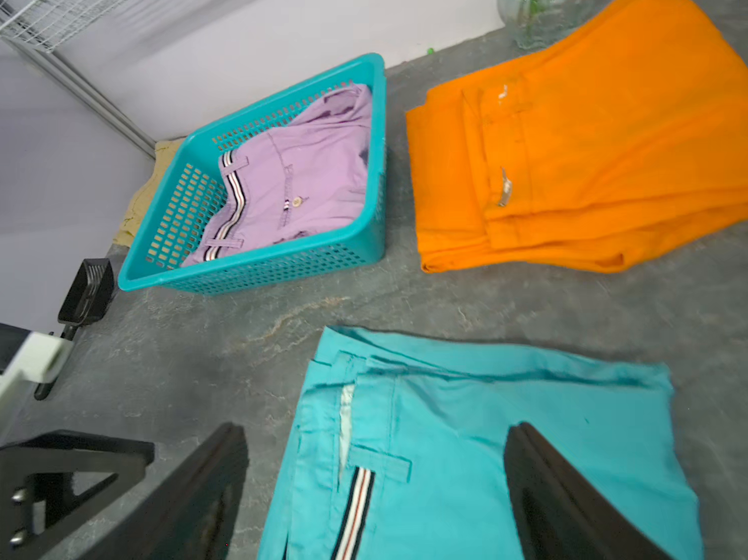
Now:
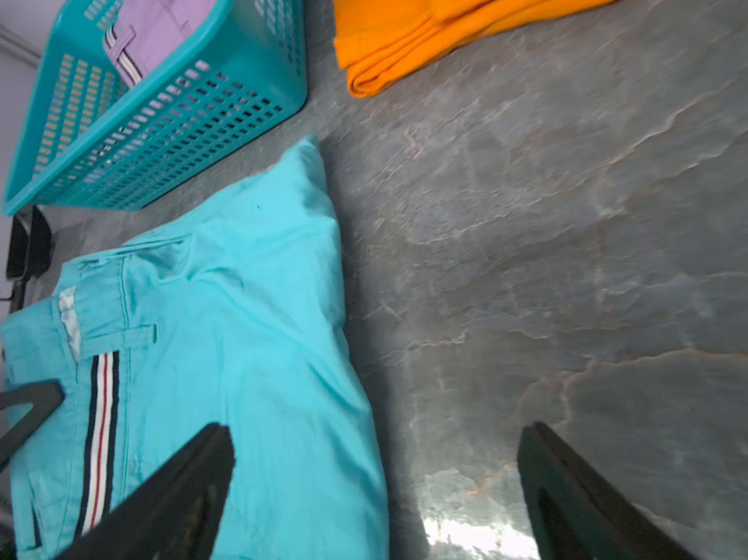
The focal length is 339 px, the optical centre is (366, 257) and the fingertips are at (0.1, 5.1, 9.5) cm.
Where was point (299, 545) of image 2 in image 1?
out of view
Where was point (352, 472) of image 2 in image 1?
out of view
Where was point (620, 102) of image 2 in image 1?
[608, 339]
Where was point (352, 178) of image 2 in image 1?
[414, 329]
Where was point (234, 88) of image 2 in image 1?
[342, 250]
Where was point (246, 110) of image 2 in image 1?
[340, 259]
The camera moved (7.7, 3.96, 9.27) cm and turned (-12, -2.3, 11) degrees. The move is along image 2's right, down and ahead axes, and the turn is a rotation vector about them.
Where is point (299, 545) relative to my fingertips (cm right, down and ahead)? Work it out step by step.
Same point in image 1: out of view, so can't triangulate
Estimated depth ≈ 17.0 cm
Right of the camera ≈ -3.4 cm
Down from the camera ≈ 13.5 cm
Offset = (right, down, depth) - fingertips = (-3.4, 13.5, 17.0) - (0.1, 5.1, 9.5) = (-3.5, 8.4, 7.5) cm
Between the fingers? no
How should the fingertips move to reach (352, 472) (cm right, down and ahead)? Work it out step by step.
Same point in image 1: out of view, so can't triangulate
Estimated depth ≈ 16.8 cm
Right of the camera ≈ -0.7 cm
Down from the camera ≈ 10.0 cm
Offset = (right, down, depth) - fingertips = (-0.7, 10.0, 16.8) - (0.1, 5.1, 9.5) = (-0.8, 4.9, 7.3) cm
Between the fingers? no
